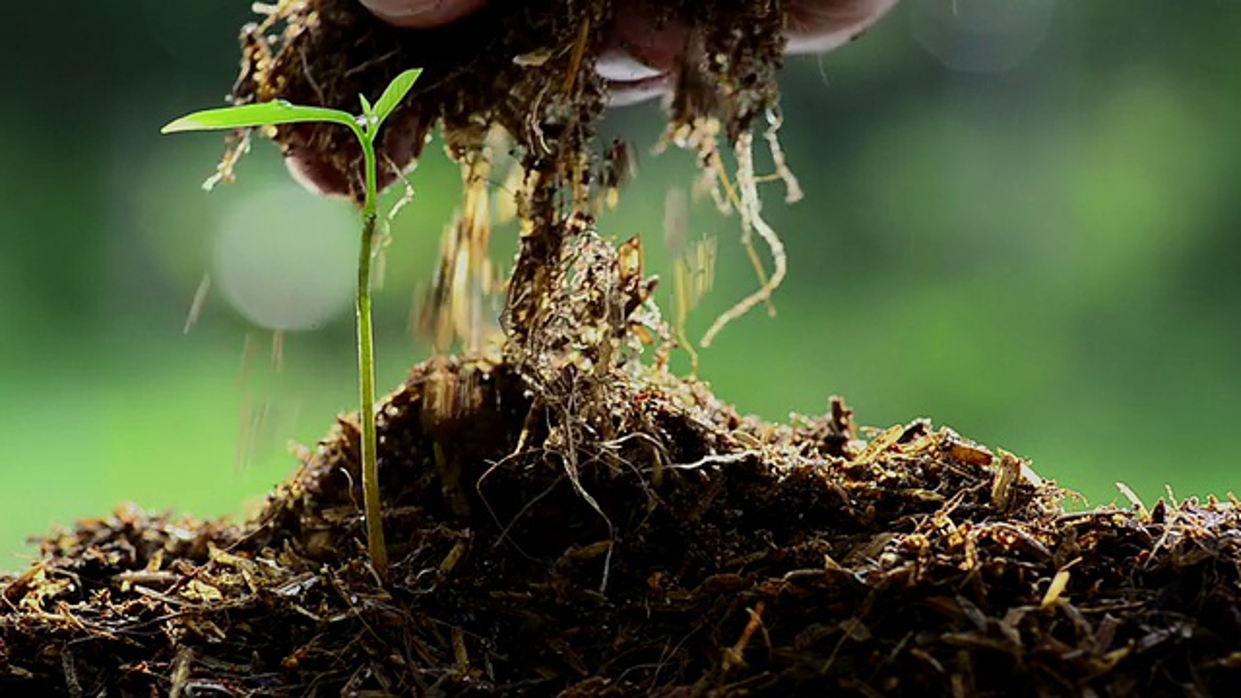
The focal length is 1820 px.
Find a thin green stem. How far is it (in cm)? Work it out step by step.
Position in the image: (369, 371)
Endpoints: (365, 138), (381, 576)
Size in the image = √((381 − 365)² + (576 − 138)²) = 438 px
Actual size ≈ 5.5 cm
Distance = focal length × actual size ÷ size in the image = 1820 × 5.5 ÷ 438 = 22.9 cm
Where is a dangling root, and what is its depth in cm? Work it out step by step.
Position in the image: (749, 225)
Endpoints: (745, 313), (753, 136)
Size in the image = √((753 − 745)² + (313 − 136)²) = 177 px
Actual size ≈ 2.8 cm
Distance = focal length × actual size ÷ size in the image = 1820 × 2.8 ÷ 177 = 28.8 cm
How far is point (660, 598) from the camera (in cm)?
23.2
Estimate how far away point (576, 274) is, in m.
0.270
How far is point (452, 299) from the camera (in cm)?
29.0
